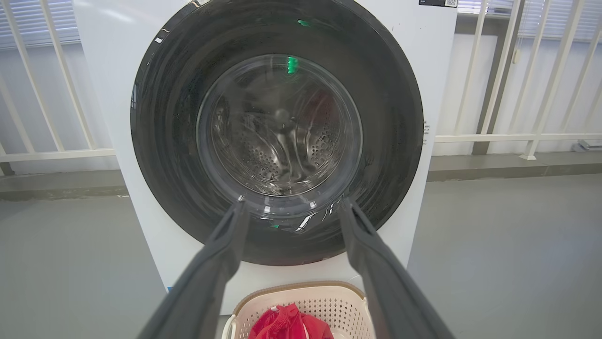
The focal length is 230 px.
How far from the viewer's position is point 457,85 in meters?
1.237

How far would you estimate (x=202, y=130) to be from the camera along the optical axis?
0.400 m

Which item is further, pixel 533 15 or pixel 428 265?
pixel 533 15

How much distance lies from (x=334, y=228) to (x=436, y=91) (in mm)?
302

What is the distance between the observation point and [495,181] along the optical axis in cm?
125.0

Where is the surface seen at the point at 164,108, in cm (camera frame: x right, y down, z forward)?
(-21.0, -8.5, 34.7)

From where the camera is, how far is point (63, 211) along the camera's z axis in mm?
1067

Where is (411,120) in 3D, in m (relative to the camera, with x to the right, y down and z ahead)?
(0.172, -0.068, 0.356)

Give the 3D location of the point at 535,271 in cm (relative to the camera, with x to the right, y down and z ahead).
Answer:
(72.4, 33.2, 66.8)

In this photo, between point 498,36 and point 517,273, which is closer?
point 517,273

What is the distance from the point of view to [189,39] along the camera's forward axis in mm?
310

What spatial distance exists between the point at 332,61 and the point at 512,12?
4.689 ft

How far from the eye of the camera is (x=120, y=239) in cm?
87.7

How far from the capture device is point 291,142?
1.440 feet

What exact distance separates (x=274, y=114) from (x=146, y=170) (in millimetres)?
233

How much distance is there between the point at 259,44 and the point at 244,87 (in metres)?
0.078

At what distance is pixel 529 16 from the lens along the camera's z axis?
1.112m

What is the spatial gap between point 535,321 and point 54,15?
2.018m

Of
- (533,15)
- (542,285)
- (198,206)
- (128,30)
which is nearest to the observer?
(128,30)

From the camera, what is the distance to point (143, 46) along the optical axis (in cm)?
33.1

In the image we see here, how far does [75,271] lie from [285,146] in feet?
2.839

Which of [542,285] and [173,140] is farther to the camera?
[542,285]

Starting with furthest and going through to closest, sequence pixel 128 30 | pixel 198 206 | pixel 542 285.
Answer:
pixel 542 285, pixel 198 206, pixel 128 30
